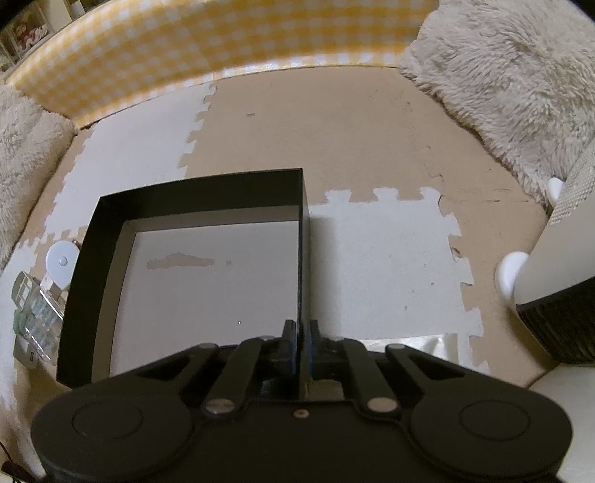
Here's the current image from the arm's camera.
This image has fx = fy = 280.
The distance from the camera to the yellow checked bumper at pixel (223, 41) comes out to 32.6 cm.
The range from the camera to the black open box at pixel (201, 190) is 21.2 cm.
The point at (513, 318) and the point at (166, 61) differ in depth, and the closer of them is the point at (513, 318).
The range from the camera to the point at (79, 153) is 38.0 cm.
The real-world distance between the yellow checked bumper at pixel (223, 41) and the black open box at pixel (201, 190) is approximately 31.2 cm.
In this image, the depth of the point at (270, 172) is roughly 18.8 cm.
